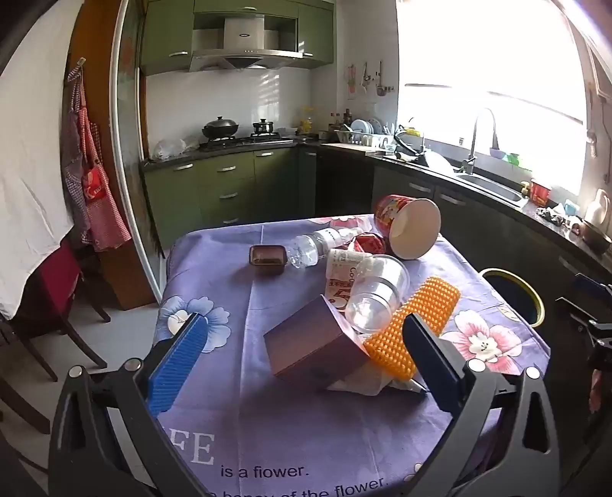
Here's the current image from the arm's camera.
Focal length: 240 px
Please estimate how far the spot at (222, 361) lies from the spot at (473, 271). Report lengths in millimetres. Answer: About 511 mm, straight-line.
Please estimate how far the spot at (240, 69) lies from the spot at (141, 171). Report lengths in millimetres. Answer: About 1300 mm, straight-line.
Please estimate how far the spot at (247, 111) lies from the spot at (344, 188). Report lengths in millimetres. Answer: About 1314 mm, straight-line.
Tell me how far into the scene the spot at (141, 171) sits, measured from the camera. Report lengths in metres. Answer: 1.413 m or so.
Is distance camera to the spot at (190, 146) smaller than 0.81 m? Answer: No.
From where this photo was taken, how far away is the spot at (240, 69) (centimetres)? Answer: It's about 167.1 cm away.
